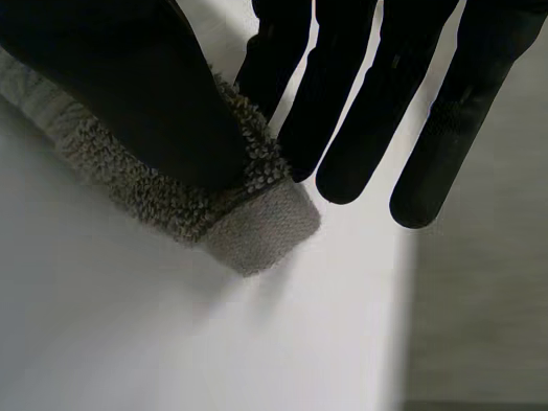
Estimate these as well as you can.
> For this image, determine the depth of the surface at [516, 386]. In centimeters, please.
98.3
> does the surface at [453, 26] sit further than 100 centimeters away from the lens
no
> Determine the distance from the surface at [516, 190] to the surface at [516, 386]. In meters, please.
0.577
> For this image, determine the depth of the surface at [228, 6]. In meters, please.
0.269
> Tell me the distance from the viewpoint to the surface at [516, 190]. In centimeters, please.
70.7
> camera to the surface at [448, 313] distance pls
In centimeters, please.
92.3
